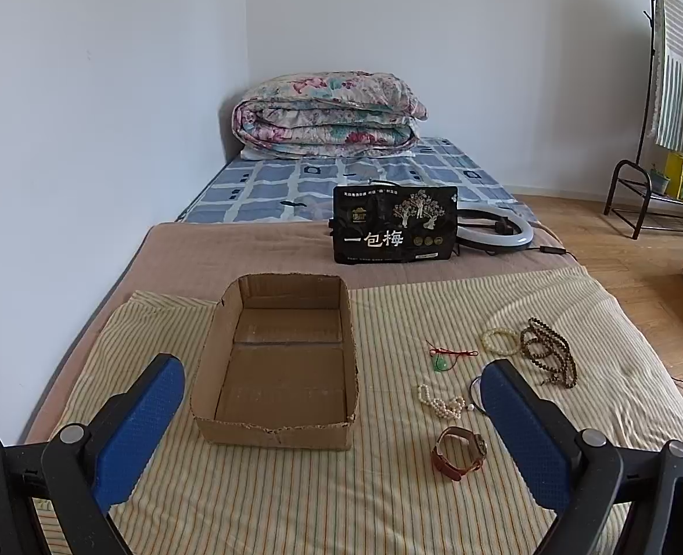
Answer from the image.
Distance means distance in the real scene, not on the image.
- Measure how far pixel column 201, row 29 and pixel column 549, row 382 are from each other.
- About 1.293m
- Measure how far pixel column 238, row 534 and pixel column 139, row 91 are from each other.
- About 0.823m
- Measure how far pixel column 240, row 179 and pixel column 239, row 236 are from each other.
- About 0.473m
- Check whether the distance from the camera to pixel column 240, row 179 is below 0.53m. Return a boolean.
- False
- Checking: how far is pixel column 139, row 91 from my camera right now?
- About 0.621m
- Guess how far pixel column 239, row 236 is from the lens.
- About 0.759m
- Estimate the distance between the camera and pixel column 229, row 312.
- About 0.495m
